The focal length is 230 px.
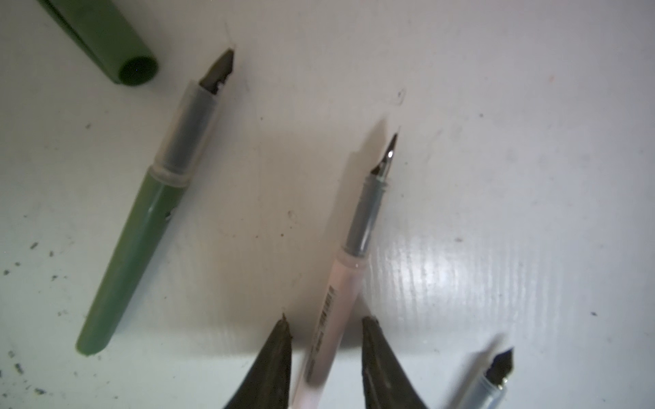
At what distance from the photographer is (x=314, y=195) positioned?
0.083 metres

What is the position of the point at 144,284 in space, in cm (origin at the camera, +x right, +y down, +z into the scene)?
(-7.4, 3.1, 9.3)

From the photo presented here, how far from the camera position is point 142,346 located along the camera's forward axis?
0.327 ft

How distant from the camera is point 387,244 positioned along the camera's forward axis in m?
0.087

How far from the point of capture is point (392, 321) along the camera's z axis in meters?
0.095

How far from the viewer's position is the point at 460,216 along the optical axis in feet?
0.272

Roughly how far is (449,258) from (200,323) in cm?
10.5

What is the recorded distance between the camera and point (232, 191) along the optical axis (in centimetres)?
8.4

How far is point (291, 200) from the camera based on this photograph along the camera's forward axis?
0.275 feet

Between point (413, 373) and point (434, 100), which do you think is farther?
point (413, 373)

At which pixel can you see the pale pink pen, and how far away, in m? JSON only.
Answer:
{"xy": [340, 294], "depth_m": 0.085}

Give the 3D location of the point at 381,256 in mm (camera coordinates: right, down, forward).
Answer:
(21, 19, 88)

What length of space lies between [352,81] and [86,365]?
6.28 inches

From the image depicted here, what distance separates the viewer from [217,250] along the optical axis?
89 millimetres

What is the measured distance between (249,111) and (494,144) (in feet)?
0.273

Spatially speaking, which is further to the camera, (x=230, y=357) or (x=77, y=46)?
(x=230, y=357)

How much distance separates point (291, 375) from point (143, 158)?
0.103 meters
